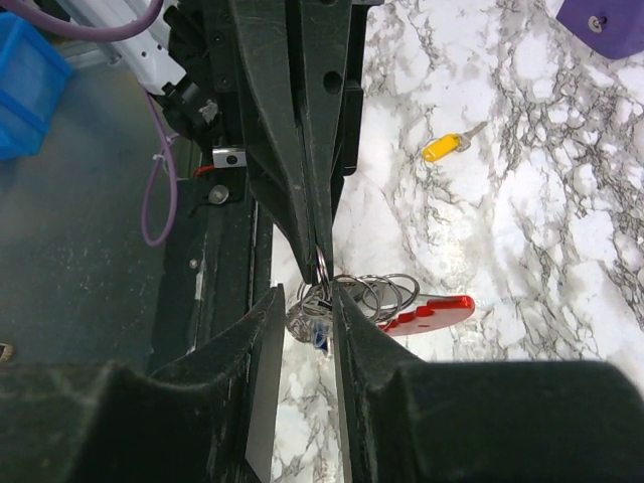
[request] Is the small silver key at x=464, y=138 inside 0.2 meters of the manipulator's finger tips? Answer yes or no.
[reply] No.
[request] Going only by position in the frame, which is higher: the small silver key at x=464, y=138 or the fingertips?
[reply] The small silver key at x=464, y=138.
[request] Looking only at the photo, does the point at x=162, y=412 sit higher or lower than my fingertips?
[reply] Lower.
